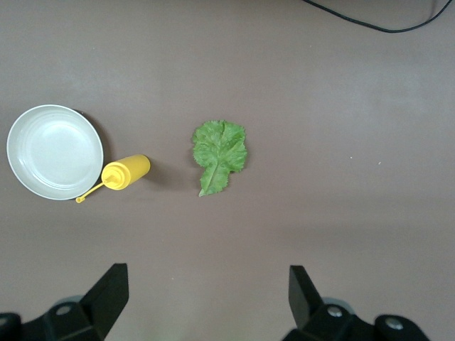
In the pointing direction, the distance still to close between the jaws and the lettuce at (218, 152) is 41.4 centimetres.
